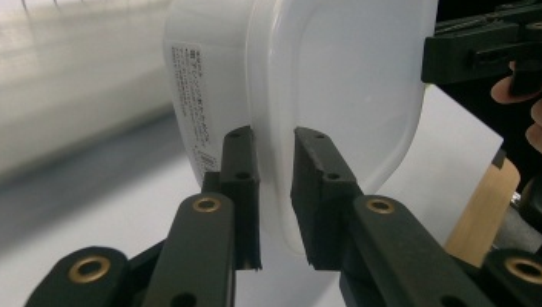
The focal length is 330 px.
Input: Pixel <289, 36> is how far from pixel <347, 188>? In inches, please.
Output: 2 inches.
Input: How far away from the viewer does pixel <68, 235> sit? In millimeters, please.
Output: 199 millimeters.
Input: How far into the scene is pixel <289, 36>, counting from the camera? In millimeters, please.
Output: 107 millimeters.
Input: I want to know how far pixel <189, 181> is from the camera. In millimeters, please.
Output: 255 millimeters.
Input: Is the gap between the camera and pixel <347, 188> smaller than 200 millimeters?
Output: Yes.
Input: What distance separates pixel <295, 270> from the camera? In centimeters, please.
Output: 24 centimeters.
